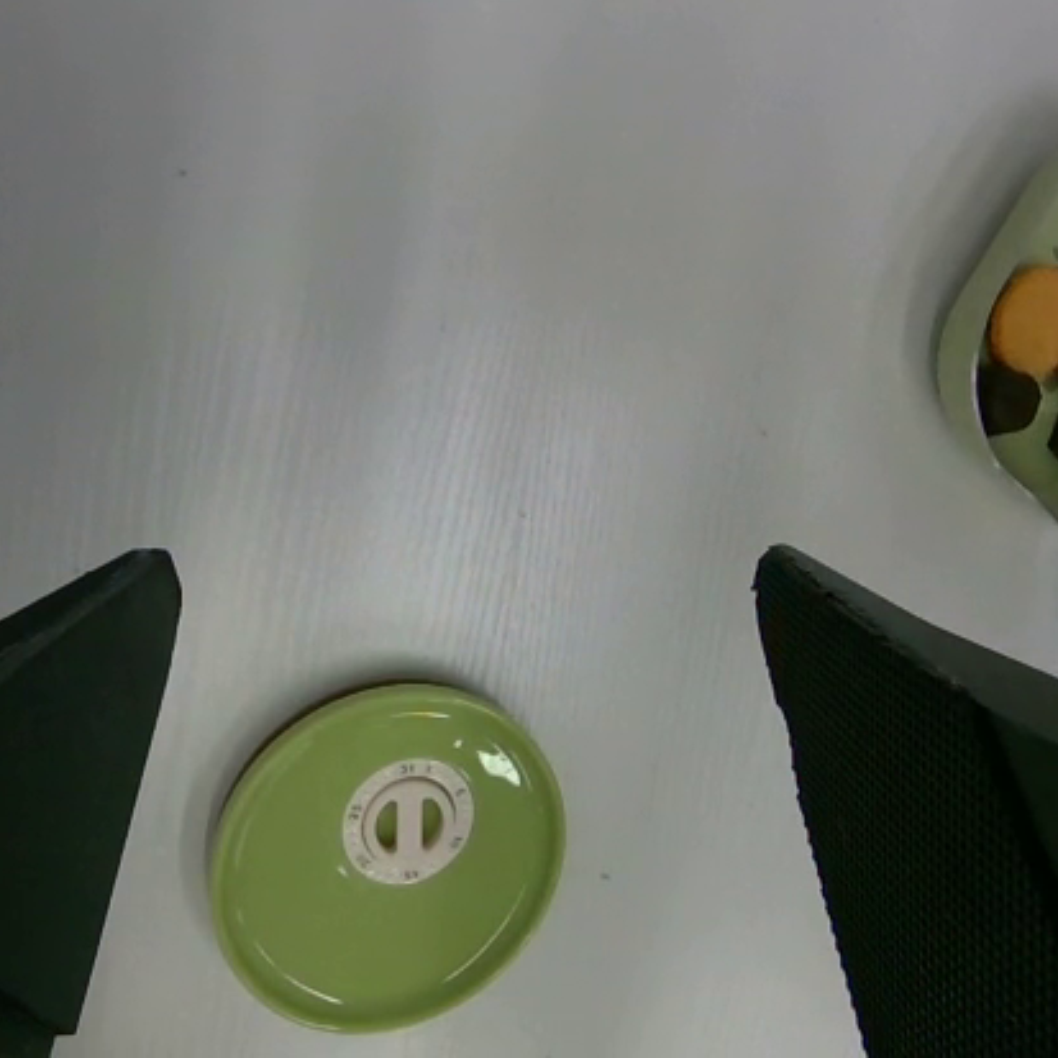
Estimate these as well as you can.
Which is further off, the lid at <390, 838> or the food at <1038, 308>? Return JSON. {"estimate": "food"}
I'm curious how wide the lid at <390, 838> is. [centimeters] Return JSON. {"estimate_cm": 11.5}
Roughly how far is the lid at <390, 838> from the food at <1038, 308> in the actual scene? [centimeters] Return JSON. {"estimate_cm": 29.9}
